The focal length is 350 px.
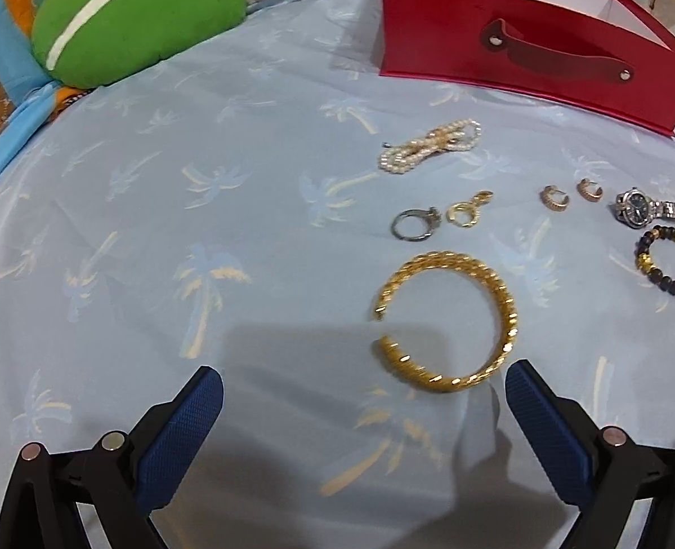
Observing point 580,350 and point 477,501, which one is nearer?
point 477,501

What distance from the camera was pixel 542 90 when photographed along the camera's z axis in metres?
0.237

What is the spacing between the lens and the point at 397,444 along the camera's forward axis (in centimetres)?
10.9

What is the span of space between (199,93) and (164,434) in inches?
12.05

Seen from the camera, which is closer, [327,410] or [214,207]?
[327,410]

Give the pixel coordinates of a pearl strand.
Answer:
(429, 146)

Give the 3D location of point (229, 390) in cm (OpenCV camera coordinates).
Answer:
(-4.2, 4.5, 12.5)

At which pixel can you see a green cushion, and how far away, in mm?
[135, 5], 312 mm

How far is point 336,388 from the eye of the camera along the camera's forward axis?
123mm

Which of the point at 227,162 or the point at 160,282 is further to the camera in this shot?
the point at 227,162

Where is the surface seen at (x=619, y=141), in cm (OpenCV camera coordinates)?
(23.7, -11.2, 20.5)

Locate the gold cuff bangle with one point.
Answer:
(450, 321)

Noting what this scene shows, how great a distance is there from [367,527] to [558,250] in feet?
0.496

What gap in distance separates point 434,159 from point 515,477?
0.564 feet

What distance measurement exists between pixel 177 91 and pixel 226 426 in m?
0.322

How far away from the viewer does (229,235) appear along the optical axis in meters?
0.171

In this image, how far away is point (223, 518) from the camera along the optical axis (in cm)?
9.6

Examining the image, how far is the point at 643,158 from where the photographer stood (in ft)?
0.634

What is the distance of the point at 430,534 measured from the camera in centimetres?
8.9

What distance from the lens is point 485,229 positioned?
160 millimetres
